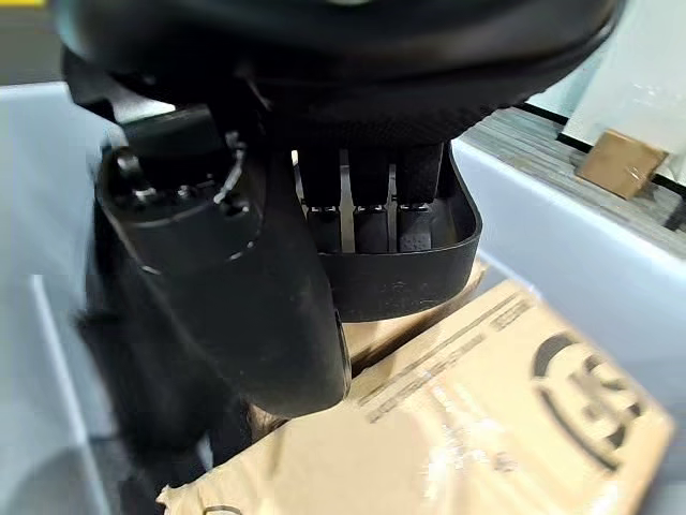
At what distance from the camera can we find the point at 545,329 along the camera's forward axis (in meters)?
0.205

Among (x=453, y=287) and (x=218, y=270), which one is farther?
(x=453, y=287)

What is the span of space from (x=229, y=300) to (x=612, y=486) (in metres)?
0.198

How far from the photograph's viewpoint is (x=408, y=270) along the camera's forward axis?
9.6 centimetres

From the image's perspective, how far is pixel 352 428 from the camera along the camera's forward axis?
15.3 centimetres

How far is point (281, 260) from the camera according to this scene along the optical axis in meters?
0.062

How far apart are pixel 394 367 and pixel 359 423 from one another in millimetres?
37

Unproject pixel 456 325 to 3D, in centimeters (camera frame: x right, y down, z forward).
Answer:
(7.2, 3.7, 20.5)

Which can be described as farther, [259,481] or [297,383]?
[259,481]

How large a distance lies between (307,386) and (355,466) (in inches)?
3.12

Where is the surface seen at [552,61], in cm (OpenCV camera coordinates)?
(3.0, -3.0, 4.7)

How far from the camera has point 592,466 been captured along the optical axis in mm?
157

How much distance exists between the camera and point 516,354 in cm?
19.5

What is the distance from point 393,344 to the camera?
0.636 feet

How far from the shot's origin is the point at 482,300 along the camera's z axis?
21.9cm

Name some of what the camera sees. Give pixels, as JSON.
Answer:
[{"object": "carton", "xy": [505, 418]}]

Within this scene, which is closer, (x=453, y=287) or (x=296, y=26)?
(x=296, y=26)

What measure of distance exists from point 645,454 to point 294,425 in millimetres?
177
